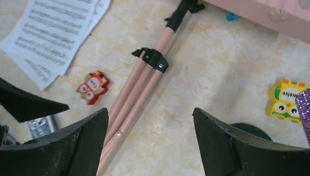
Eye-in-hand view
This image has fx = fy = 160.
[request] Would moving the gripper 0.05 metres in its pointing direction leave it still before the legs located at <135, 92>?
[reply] yes
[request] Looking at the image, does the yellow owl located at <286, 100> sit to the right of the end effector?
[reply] yes
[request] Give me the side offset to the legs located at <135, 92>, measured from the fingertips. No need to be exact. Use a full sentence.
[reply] The TCP must translate sideways to align with the legs located at <135, 92>, by 0.03 metres to the left.
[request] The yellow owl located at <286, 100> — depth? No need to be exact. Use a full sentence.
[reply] From where the picture was taken, the yellow owl located at <286, 100> is about 0.27 metres away.
